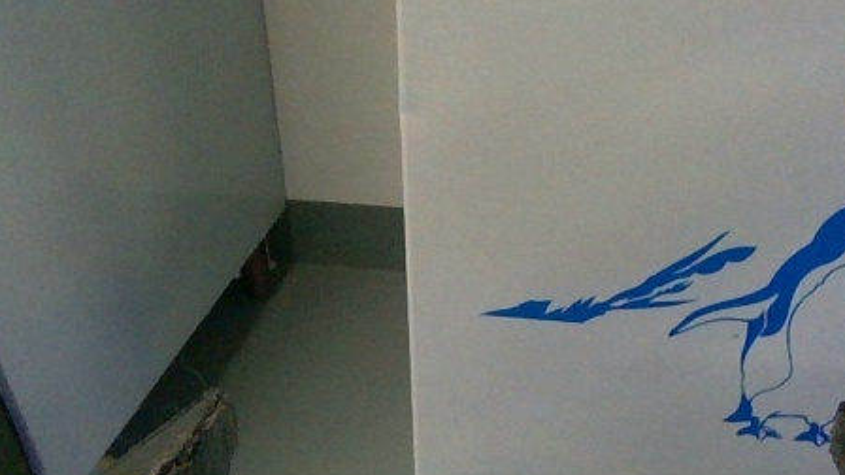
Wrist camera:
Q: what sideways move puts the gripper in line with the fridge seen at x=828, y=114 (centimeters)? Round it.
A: 12 right
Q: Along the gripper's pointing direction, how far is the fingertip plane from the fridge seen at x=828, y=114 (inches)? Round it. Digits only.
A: 7
